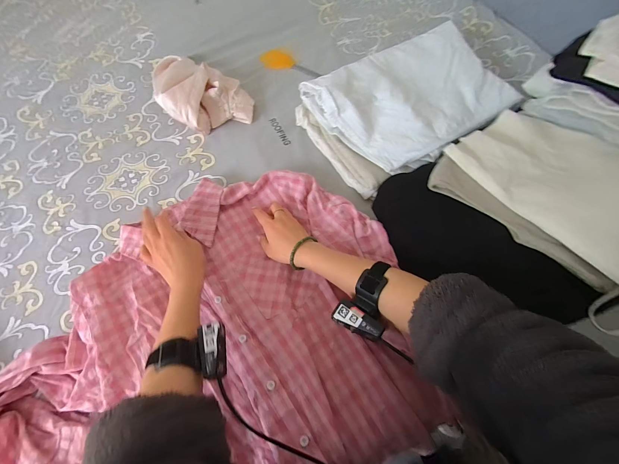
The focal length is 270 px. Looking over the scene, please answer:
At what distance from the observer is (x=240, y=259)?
509 mm

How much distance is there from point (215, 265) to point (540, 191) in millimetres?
517

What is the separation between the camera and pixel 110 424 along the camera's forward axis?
0.866ft

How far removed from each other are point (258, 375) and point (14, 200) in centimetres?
64.2

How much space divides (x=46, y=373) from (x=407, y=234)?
66.3 cm

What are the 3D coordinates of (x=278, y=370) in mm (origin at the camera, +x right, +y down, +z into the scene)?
(-50, 225, 437)

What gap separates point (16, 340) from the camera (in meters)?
0.48

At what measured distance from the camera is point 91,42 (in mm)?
719

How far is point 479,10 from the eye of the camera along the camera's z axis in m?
0.71

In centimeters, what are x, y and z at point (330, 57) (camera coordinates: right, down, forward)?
(5.5, -45.6, 70.3)

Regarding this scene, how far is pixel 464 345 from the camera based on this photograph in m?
0.26

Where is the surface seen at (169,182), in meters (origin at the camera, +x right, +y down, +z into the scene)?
(-0.303, -0.108, 0.584)

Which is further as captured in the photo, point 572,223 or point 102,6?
point 102,6

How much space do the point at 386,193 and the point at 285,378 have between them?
401mm

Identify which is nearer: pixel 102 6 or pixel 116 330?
pixel 116 330

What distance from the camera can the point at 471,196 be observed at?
0.38 meters

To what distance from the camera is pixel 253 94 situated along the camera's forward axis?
0.66 metres

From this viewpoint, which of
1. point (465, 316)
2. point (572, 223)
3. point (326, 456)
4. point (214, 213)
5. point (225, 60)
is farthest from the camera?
point (225, 60)

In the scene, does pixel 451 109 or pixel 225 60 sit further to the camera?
pixel 225 60

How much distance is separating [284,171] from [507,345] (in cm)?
43.8

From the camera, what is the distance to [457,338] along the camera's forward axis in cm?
27.0

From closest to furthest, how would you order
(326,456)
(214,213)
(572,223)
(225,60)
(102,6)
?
(572,223)
(326,456)
(214,213)
(225,60)
(102,6)

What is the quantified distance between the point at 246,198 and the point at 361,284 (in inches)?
12.15
